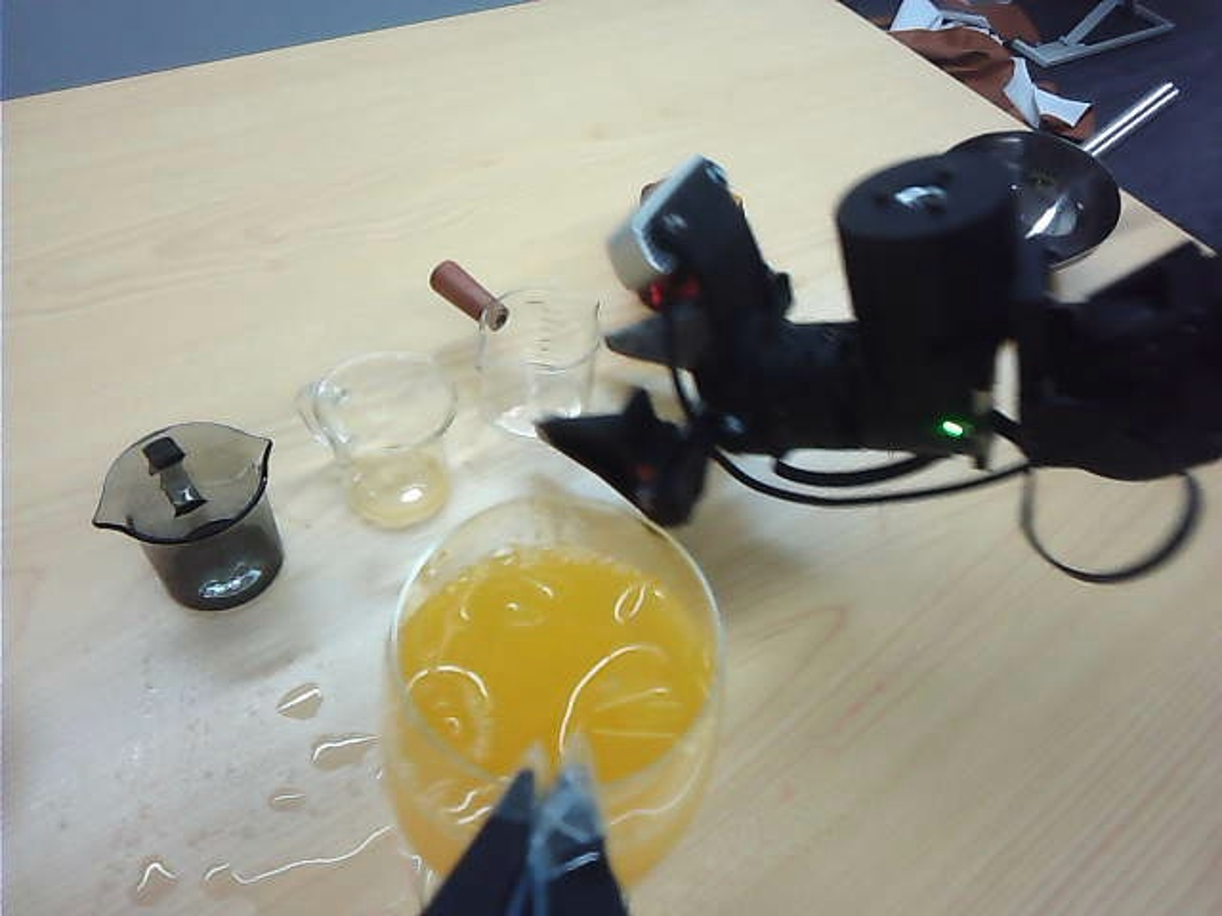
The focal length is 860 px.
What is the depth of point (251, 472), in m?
0.356
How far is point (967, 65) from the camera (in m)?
2.563
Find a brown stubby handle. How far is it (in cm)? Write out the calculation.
Location: (451, 281)
Edge pixels: (436, 270), (505, 321)
Apparent span = √((505 − 436)² + (321 − 270)²) = 86 px
Real span ≈ 4.6 cm
Distance = focal length × real span ÷ apparent span = 860 × 4.6 ÷ 86 = 46.0 cm
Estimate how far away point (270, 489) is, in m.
0.415
